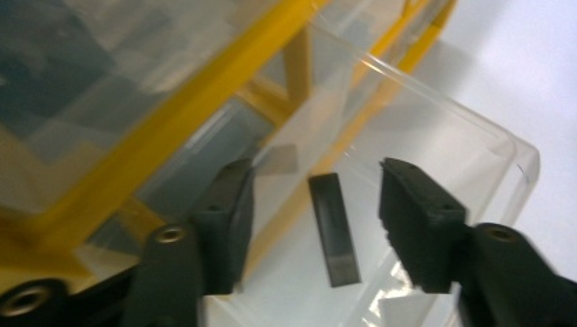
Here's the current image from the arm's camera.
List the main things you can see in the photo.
gripper fingers, clear plastic container, dark bar, yellow frame
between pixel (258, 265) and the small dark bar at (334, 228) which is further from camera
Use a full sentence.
Of the two, pixel (258, 265) and the small dark bar at (334, 228), the farther is pixel (258, 265).
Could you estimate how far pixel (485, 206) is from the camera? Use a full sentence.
Along the camera's viewing axis, pixel (485, 206) is 28.5 centimeters out.
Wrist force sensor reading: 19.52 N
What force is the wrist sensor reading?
19.52 N
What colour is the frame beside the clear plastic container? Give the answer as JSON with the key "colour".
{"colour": "yellow"}
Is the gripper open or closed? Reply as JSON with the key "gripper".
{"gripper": "open"}
